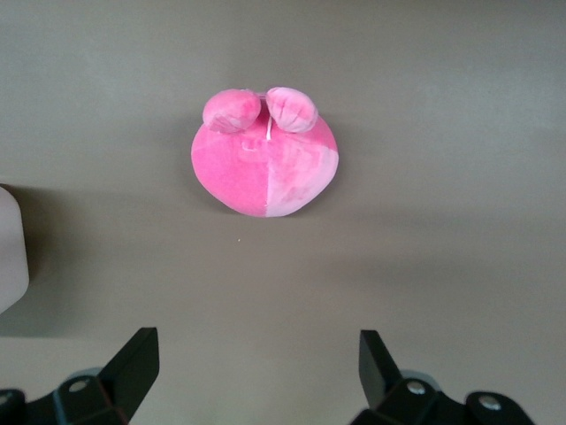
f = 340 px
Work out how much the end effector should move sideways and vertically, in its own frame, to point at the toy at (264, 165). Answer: 0.9 centimeters left / 8.8 centimeters up
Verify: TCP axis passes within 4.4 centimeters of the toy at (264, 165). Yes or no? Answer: No
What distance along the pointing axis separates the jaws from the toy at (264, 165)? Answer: 22.1 centimeters
